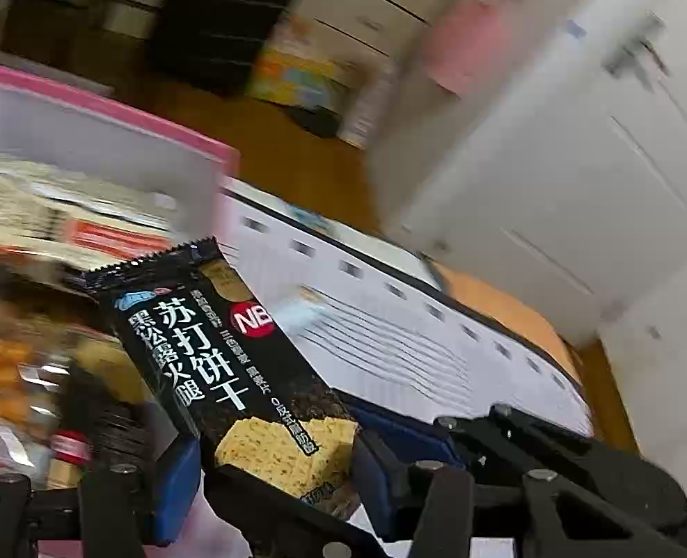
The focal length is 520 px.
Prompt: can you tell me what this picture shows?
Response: a black gripper with blue pads holds a black packet with a cracker picture on it, next to a pink-rimmed container of packaged snacks in a room with a wooden floor and a white door.

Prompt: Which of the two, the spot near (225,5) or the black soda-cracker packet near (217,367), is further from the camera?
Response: the spot near (225,5)

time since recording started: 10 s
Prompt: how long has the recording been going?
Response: 10 seconds

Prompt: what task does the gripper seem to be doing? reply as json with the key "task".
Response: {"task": "holding a snack packet beside a pink-edged container of snacks, likely picking it up or putting it in"}

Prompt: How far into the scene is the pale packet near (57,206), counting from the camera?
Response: about 276 mm

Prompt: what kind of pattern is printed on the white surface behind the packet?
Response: it has a row of small dark squares near the edge and a set of thin dark wavy lines.

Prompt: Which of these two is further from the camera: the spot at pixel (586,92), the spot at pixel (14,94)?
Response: the spot at pixel (586,92)

